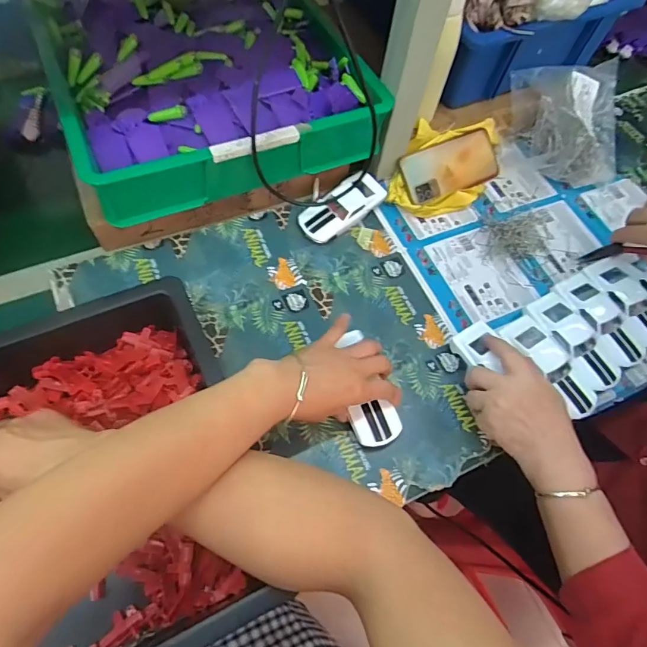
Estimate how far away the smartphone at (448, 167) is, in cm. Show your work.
Edges: (404, 185), (495, 149)
Real span across the view: about 14.3 cm
Span in pixels = sqrt((495 - 404)^2 + (185 - 149)^2) = 98 px
Focal length: about 440 px
Distance from the camera = focal length * real span / span in pixels = 440 * 14.3 / 98 = 64.2 cm
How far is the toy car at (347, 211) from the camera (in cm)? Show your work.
Edges: (305, 236), (378, 181)
Real span across the view: about 12.6 cm
Span in pixels = sqrt((378 - 305)^2 + (236 - 181)^2) = 91 px
Distance from the camera = focal length * real span / span in pixels = 440 * 12.6 / 91 = 60.9 cm
